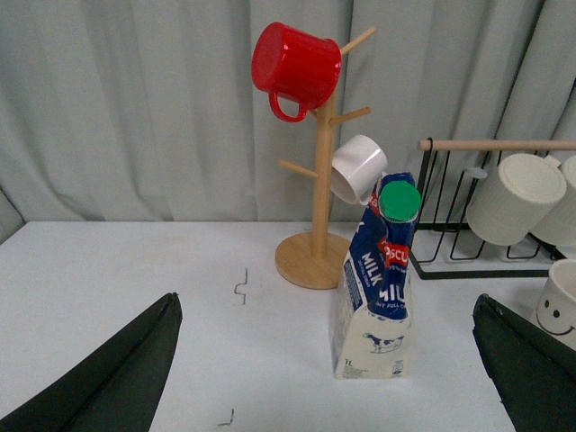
the cup seen at <297, 65> depth (from camera): 341mm
